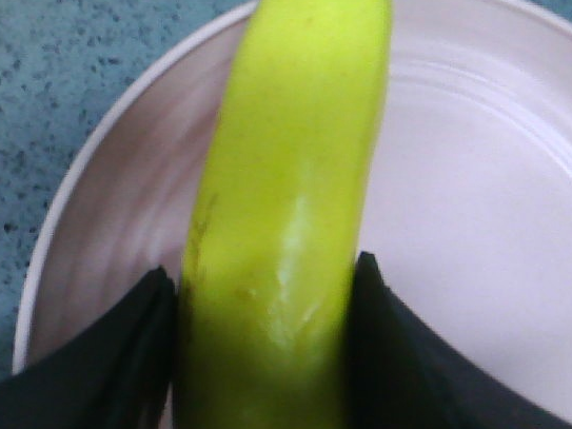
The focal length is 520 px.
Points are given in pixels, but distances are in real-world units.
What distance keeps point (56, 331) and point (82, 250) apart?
0.063 ft

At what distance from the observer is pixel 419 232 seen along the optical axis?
0.153 metres

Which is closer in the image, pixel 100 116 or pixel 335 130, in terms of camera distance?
pixel 335 130

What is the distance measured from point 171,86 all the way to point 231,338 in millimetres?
64

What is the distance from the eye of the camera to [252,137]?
4.22 inches

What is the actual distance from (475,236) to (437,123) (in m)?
0.035

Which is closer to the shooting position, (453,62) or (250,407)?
(250,407)

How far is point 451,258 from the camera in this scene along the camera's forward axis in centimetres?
15.4

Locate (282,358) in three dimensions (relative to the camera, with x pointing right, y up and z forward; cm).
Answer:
(-0.1, -2.8, 10.0)

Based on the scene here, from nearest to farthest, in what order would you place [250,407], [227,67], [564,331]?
[250,407] < [227,67] < [564,331]

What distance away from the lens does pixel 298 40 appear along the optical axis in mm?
111

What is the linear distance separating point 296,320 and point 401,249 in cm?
6.0

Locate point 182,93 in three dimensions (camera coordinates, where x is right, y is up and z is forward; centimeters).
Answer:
(-2.6, 3.1, 13.0)

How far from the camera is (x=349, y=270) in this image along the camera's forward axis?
113mm

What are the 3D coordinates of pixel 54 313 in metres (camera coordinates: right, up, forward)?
(-0.053, -0.023, 0.119)

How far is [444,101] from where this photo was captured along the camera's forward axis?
156 millimetres

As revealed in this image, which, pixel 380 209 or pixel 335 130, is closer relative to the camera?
pixel 335 130

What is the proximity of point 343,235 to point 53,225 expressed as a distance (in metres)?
0.065

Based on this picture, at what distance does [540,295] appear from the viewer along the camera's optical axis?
0.511 ft

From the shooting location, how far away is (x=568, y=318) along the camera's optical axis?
15.6 centimetres

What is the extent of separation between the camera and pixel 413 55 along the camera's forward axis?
15.1 centimetres

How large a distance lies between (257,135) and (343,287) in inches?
1.45

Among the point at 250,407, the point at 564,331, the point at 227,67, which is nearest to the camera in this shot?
the point at 250,407
